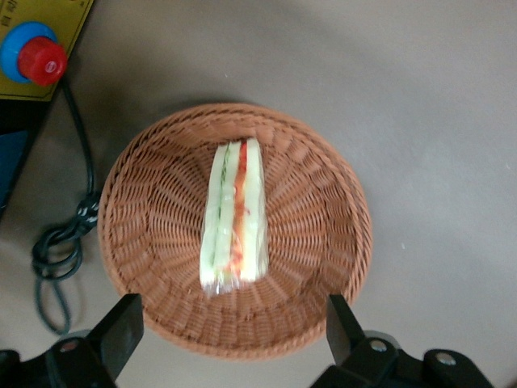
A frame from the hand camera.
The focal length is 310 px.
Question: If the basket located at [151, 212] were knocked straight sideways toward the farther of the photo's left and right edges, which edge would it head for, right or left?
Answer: Right

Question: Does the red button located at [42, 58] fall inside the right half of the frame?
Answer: No

